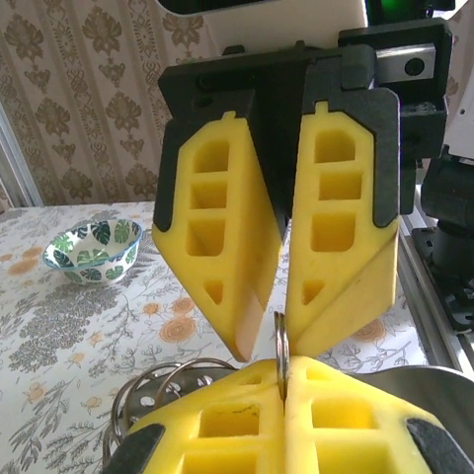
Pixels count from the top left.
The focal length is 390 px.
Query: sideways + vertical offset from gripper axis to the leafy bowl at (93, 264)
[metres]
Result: Shift 0.22 m to the left and 0.15 m down.
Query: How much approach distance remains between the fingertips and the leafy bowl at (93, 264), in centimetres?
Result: 32 cm.
